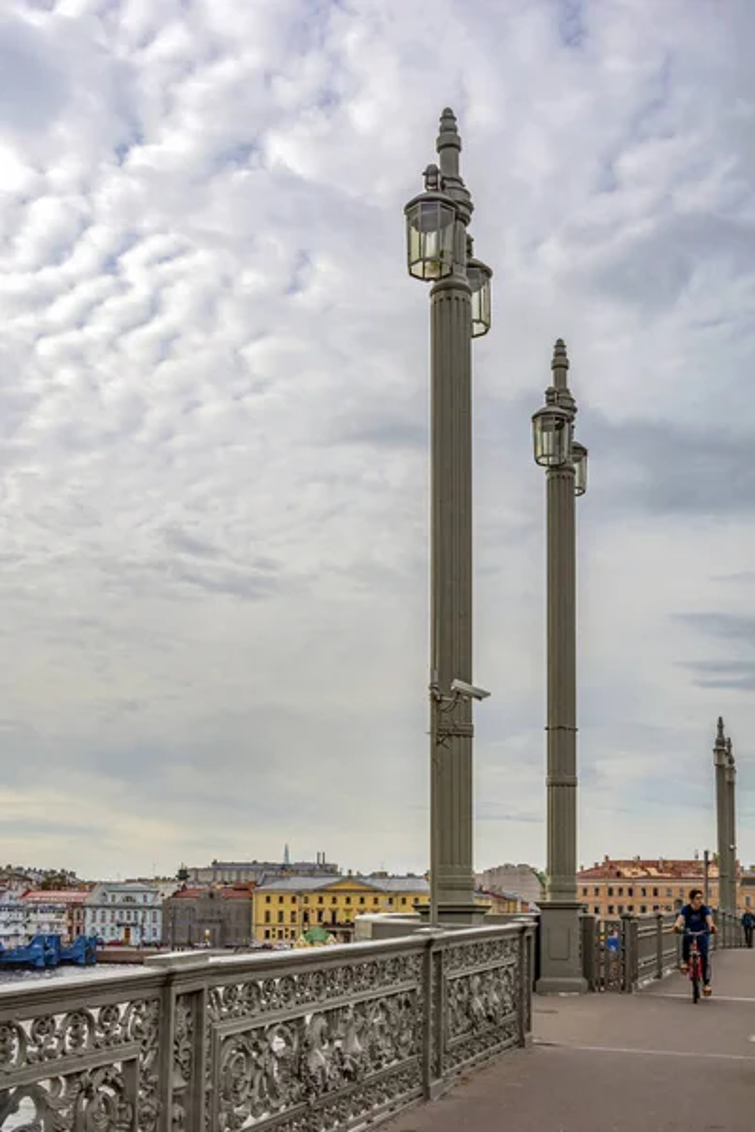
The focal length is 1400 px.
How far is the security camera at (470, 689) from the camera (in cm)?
1332.0
